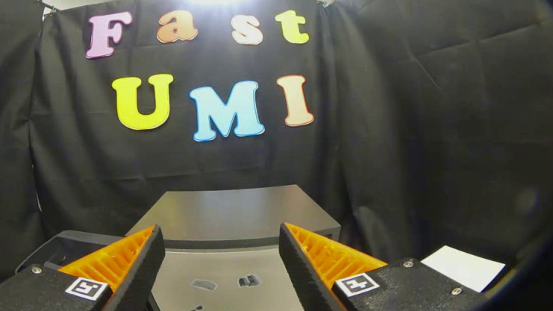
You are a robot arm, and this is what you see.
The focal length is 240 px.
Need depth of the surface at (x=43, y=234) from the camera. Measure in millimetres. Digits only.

710

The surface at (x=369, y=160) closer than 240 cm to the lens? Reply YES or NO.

YES.

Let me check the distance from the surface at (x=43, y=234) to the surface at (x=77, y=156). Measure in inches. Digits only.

20.4

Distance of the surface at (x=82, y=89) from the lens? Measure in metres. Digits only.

0.892

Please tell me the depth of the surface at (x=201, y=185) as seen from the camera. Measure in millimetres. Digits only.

1143

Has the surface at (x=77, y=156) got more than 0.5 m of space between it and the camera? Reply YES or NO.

YES.

